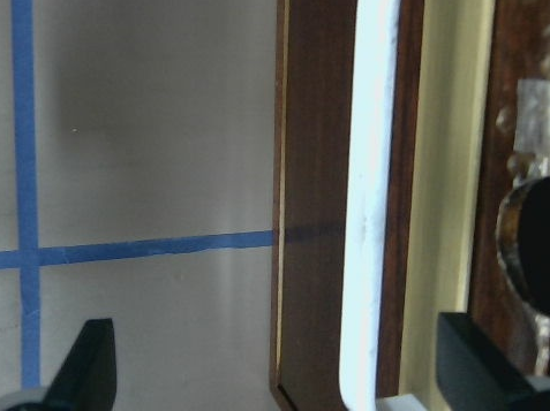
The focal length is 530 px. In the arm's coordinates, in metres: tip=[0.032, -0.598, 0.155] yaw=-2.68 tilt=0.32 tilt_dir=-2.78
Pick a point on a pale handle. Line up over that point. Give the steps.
Pale handle: pixel (377, 18)
Where the gripper would land: (167, 200)
Gap right in the picture ≈ 0.035 m
Gap up in the picture ≈ 0.091 m
Picture right, in the arm's axes = (cos(yaw), sin(yaw)) = (cos(-2.68), sin(-2.68)) = (-0.895, -0.445)
Picture up, in the arm's axes = (-sin(yaw), cos(yaw)) = (0.445, -0.895)
Move = gap right × picture right + gap up × picture up = 0.035 × (-0.895, -0.445) + 0.091 × (0.445, -0.895) = (0.009, -0.097) m
New position = tip + move = (0.032, -0.598) + (0.009, -0.097) = (0.041, -0.695) m
Distance to move = √(0.009² + (-0.097)²) = 0.097 m
Lined up to begin with (within 0.02 m)? 0.097 ≥ 0.02, so no
